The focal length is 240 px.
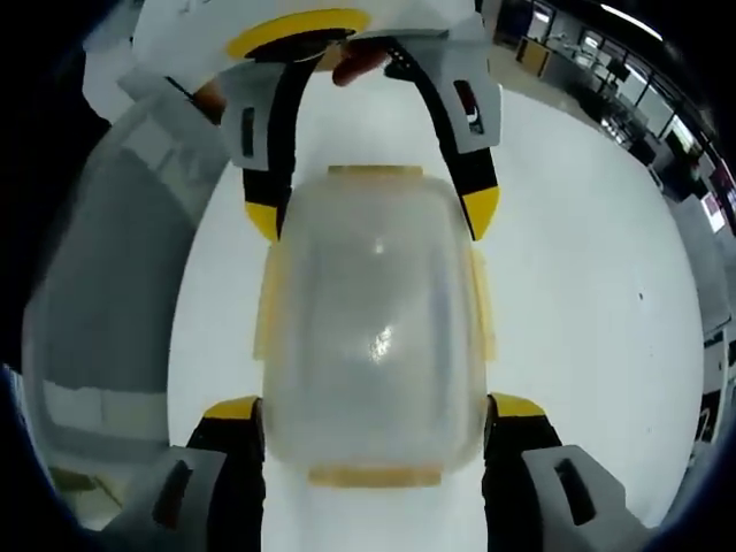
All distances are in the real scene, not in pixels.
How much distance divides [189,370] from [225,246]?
0.421ft

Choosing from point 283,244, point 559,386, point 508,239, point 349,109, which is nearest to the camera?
point 283,244

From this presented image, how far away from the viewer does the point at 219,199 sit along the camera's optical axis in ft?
0.773

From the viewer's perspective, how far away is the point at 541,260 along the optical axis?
206 mm

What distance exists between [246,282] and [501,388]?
238mm

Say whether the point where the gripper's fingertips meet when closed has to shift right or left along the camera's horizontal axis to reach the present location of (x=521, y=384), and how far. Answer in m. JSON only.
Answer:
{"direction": "right", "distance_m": 0.116}

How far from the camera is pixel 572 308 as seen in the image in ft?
0.615

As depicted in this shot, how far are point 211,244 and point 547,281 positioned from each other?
0.347 metres

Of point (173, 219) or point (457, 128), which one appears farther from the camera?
point (173, 219)

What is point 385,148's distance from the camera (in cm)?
25.6

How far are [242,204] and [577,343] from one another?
38.4 cm

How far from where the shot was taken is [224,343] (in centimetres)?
18.1

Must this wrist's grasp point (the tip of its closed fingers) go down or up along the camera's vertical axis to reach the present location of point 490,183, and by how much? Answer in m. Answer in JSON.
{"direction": "up", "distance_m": 0.106}

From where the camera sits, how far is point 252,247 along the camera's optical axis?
212mm

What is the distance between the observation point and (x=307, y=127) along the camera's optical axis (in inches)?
10.94

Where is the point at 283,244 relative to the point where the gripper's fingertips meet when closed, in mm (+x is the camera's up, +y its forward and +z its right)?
(80, 13, -65)

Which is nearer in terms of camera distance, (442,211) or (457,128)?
(457,128)

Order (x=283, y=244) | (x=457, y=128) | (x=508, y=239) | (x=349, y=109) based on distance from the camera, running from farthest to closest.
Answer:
(x=349, y=109), (x=508, y=239), (x=283, y=244), (x=457, y=128)

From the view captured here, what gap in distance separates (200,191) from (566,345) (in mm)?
454

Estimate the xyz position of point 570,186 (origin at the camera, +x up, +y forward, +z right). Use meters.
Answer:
(0.145, 0.250, 0.296)

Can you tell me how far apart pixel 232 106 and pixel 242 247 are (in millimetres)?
158

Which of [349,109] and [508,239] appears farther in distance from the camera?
[349,109]

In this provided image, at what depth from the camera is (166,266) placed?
0.659 feet

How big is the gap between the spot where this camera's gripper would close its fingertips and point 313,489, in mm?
123

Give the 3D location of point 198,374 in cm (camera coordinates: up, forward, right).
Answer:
(-8.2, 17.0, -15.7)

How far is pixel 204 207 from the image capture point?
24.8cm

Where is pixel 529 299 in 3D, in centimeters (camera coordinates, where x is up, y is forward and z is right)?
(-1.4, 19.2, 14.6)
